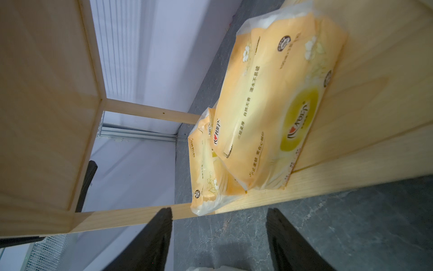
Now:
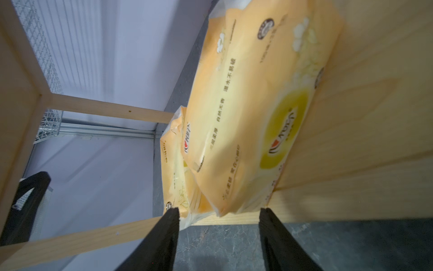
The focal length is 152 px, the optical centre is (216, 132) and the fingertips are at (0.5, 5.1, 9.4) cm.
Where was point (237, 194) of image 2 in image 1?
[262, 170]
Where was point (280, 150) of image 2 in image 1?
[296, 136]
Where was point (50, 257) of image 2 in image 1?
[109, 225]
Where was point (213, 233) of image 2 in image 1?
[236, 222]
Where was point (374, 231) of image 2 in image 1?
[381, 201]
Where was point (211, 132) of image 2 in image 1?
[239, 125]
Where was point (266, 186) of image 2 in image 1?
[285, 166]
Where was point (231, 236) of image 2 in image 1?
[253, 222]
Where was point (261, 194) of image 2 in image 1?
[281, 173]
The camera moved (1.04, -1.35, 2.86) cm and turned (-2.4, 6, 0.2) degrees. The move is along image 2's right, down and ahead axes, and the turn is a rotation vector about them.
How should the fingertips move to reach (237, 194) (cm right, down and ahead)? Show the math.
Match in image 1: (262, 170)
Lens distortion: small
Corrected for the turn = (262, 170) rotated by (2.4, -6, -0.2) degrees = (245, 162)
Parallax in y = 162 − 194 = -32 px
Pixels from centre = 162 − 132 = 30 px
Depth = (focal length × move down − pixels from centre × move ahead) ÷ parallax = (152 × (-1.35) − 30 × 2.86) ÷ (-32) = (-205.2 − 85.8) ÷ (-32) = -291 ÷ (-32) = 9.1 cm
Right of the camera ≈ 1.2 cm
Down from the camera ≈ 3.5 cm
Offset = (right, down, depth) − fingertips = (1.2, 3.5, 9.1) − (0.5, 5.1, 9.4) = (0.7, -1.6, -0.3) cm
Is that point where the fingertips would close? maybe
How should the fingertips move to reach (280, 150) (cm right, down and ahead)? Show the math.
Match in image 1: (296, 136)
Lens distortion: small, but non-square pixels can throw off triangulation
Depth by eye ≈ 9.7 cm
Right of the camera = (x − centre x) × depth ÷ focal length = (280 − 216) × 9.7 ÷ 152 = 4.1 cm
Down from the camera = (y − centre y) × depth ÷ focal length = (150 − 132) × 9.7 ÷ 152 = 1.1 cm
Offset = (right, down, depth) − fingertips = (4.1, 1.1, 9.7) − (0.5, 5.1, 9.4) = (3.6, -4.0, 0.3) cm
Is that point where the fingertips would close? no
